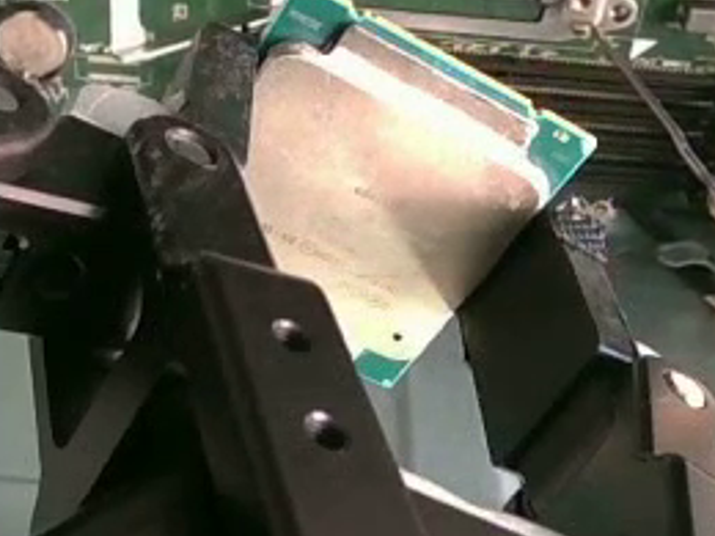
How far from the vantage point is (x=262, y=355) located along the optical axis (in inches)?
3.34

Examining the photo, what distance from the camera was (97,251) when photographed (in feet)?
0.363

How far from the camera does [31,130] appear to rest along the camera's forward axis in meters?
0.102

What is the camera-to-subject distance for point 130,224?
109mm

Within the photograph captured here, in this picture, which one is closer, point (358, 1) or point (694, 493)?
point (694, 493)

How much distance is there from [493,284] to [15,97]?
0.240 ft

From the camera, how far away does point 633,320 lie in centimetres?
30.5

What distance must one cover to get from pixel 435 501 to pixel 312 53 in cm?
6.6

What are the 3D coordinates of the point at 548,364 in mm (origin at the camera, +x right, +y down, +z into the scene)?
(23, 12, 134)

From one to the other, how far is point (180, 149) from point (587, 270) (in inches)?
2.18

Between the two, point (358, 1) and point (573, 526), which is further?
point (358, 1)

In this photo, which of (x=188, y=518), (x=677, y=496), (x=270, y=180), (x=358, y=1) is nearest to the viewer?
(x=188, y=518)

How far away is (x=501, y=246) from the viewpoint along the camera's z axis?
0.150 meters

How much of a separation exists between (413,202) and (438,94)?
0.049 feet

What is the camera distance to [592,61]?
0.306 metres

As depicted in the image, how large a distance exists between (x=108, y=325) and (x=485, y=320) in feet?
0.188

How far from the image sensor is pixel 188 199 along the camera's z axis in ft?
0.346

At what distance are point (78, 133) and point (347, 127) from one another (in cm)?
3.9

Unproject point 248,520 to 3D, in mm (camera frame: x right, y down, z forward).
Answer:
(-7, 17, 74)

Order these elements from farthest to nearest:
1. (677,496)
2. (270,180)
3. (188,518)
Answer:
(270,180), (677,496), (188,518)

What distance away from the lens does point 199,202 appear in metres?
0.106

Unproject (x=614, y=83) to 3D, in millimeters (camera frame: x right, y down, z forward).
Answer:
(73, -52, 310)

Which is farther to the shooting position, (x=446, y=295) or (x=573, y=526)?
(x=446, y=295)
